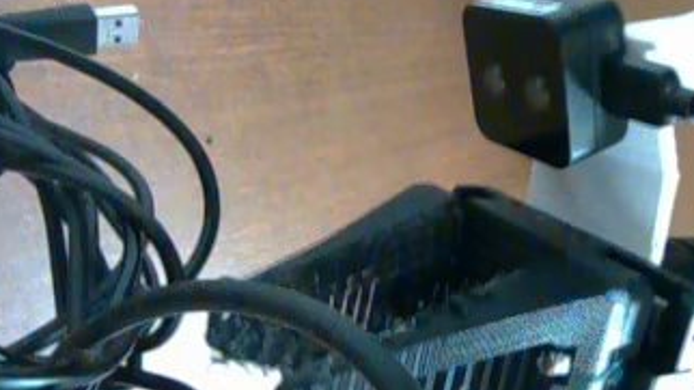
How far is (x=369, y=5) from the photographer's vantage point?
559mm

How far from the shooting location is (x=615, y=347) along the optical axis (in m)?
0.157

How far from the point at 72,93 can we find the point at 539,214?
0.254 metres

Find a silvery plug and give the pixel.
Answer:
(102, 24)

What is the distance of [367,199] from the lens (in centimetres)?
55.4

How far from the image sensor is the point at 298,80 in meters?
0.491

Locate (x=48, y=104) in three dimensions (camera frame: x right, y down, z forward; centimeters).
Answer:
(-13.6, -4.2, 35.4)

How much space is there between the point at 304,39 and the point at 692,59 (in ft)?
1.162

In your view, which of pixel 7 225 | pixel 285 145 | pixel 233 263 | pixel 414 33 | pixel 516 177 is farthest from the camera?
pixel 516 177

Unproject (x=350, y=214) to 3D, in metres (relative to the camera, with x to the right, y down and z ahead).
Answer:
(0.005, 0.015, 0.536)

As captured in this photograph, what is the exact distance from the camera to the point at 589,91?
17.0 centimetres

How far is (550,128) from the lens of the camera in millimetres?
179

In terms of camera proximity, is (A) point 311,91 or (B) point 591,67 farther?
(A) point 311,91

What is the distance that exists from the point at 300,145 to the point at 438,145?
188mm

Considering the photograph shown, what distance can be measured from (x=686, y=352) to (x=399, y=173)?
17.25 inches

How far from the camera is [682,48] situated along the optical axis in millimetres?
169

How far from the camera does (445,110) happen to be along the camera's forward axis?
2.142 ft
